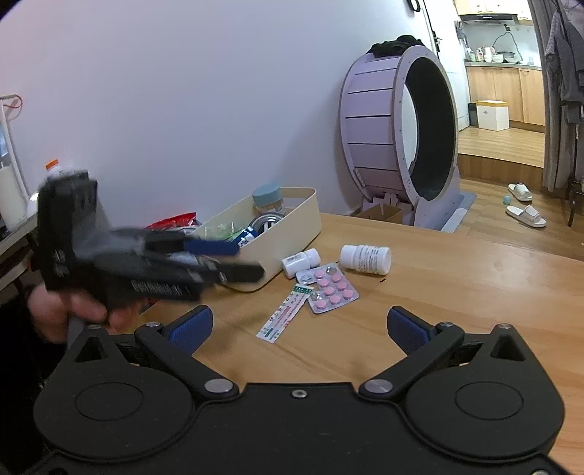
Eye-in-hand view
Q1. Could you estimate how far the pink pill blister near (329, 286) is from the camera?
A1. 32.8 cm

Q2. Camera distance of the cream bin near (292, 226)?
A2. 37.7 cm

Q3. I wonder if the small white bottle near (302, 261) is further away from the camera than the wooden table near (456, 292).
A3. yes

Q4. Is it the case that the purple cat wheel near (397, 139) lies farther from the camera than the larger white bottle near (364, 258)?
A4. yes

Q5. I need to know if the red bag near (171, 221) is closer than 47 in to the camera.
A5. yes

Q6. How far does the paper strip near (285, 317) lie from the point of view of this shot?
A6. 30.0 cm

